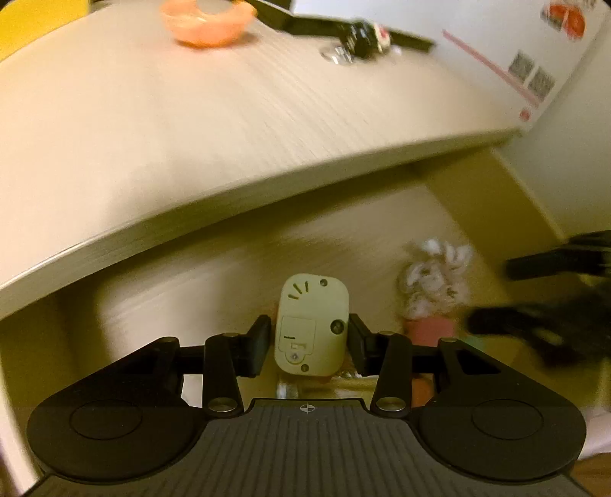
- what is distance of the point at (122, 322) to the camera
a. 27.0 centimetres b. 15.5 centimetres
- b
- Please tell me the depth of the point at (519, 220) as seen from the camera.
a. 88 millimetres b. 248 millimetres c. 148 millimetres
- b
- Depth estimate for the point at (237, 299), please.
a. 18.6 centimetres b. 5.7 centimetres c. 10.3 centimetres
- a
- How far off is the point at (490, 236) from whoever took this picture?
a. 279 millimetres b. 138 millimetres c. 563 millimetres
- a
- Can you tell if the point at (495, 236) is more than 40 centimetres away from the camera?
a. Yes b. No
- b
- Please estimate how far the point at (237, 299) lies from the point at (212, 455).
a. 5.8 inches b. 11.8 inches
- a
